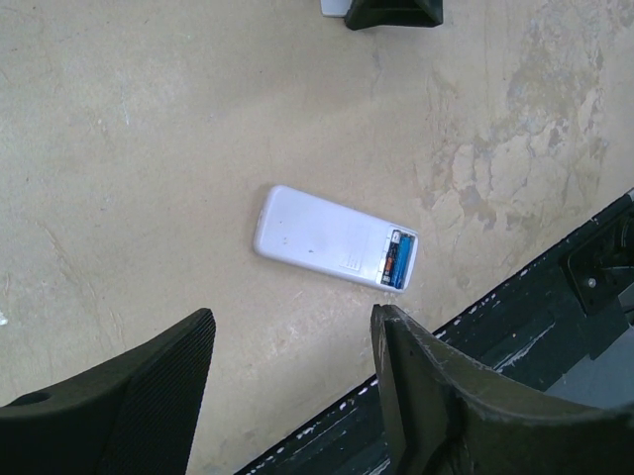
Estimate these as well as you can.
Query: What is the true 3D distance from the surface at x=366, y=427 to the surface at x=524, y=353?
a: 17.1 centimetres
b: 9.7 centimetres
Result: a
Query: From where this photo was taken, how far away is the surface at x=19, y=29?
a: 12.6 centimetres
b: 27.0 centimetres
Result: b
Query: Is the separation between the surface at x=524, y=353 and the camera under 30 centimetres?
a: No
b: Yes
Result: a
